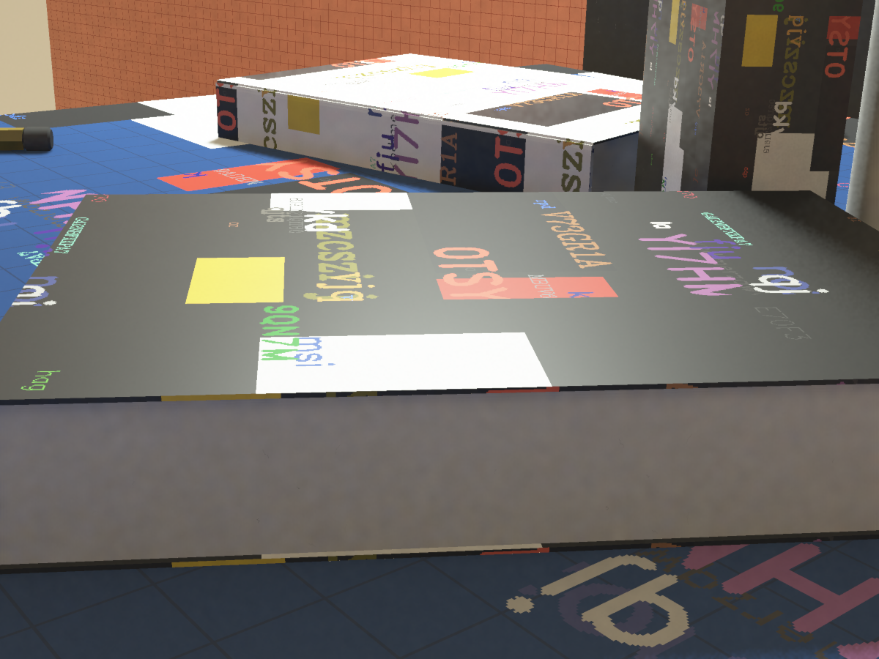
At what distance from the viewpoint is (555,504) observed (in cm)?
21.6

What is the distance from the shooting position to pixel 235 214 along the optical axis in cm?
30.8

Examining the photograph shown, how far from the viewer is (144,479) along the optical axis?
0.674 ft

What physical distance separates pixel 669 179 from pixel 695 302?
0.17m

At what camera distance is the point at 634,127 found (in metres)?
0.47

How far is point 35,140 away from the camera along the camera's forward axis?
523 millimetres

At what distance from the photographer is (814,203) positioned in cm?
33.3

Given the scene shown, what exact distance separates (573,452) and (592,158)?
24.5 cm

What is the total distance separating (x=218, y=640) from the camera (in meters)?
0.19

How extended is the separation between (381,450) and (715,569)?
0.208 ft

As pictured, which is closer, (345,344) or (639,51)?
(345,344)

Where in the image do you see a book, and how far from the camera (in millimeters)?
[445,122], 478 millimeters

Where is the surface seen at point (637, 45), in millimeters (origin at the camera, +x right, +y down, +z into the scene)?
(137, -196, 826)

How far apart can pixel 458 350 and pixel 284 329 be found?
3.4 cm

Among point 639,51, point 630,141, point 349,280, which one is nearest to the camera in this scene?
point 349,280

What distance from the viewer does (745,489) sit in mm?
220

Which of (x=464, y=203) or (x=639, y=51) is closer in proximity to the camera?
(x=464, y=203)

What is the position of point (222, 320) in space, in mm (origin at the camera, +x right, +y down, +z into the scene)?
(-42, -2, 234)
